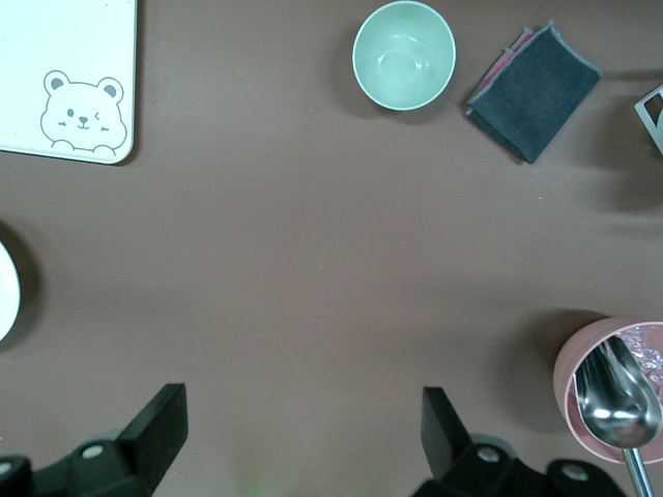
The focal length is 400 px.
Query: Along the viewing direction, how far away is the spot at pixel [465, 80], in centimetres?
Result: 51.2 centimetres
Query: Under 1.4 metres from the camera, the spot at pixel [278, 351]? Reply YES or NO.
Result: YES
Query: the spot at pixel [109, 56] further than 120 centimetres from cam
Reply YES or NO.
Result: NO
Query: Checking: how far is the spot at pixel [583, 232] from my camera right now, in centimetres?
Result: 54.4 centimetres
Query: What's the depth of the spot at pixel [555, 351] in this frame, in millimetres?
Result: 576 millimetres
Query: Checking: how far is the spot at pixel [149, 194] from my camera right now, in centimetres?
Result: 54.8 centimetres
